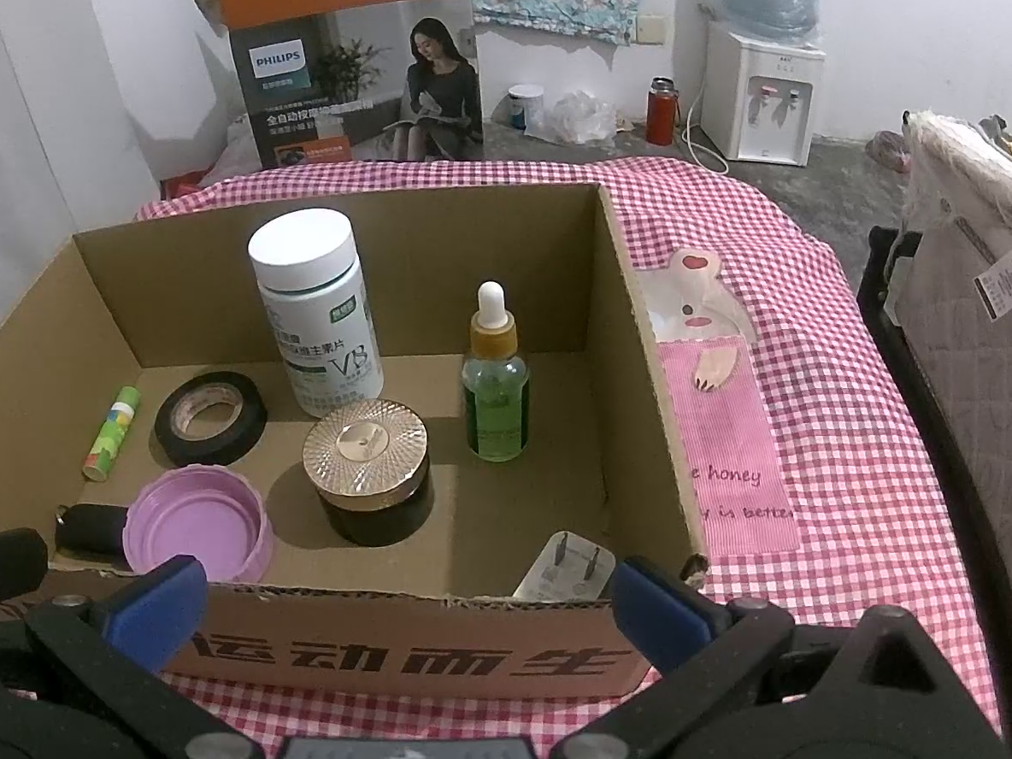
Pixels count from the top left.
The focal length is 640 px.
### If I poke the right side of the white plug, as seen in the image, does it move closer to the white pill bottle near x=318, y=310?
yes

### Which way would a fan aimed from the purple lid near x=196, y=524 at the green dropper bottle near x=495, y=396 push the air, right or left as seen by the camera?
right

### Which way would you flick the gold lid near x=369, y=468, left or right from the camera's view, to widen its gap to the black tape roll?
right

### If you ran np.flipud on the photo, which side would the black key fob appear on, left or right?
left

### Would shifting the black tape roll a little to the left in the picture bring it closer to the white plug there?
no

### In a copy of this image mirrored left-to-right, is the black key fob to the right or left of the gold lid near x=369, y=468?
right

